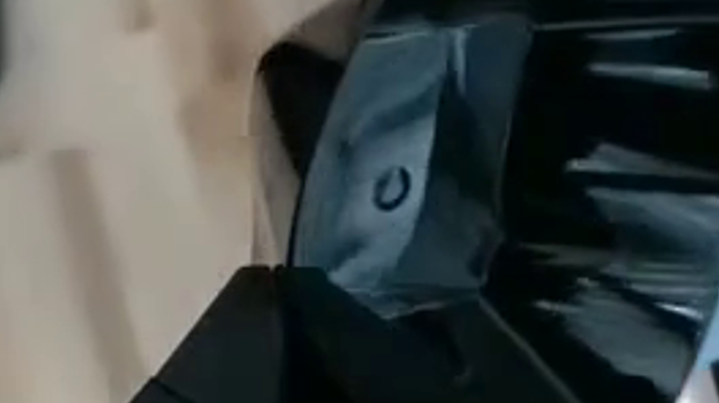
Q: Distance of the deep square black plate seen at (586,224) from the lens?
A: Roughly 14.8 cm.
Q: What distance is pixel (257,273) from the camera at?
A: About 10.3 cm from the camera.
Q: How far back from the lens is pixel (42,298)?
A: Looks like 35.8 cm.
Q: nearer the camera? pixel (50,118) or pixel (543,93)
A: Closer: pixel (543,93)
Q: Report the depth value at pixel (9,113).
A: Estimated at 35.9 cm.
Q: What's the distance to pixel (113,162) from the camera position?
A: Maybe 38.0 cm.
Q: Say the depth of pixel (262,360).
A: Around 8.0 cm.
